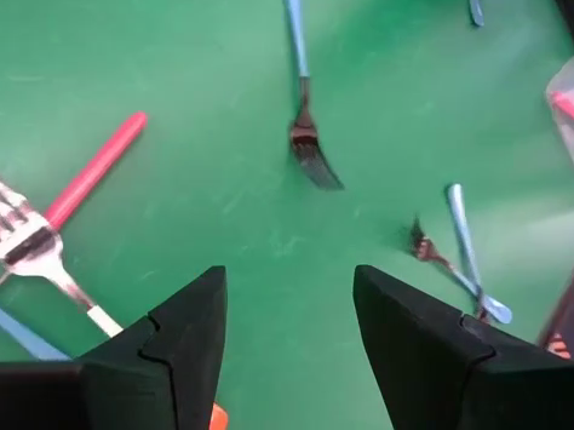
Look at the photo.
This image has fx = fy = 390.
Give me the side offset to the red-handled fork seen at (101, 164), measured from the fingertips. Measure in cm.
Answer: left: 9.3 centimeters
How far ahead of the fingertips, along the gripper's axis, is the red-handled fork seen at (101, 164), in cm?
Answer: 11.0 centimeters
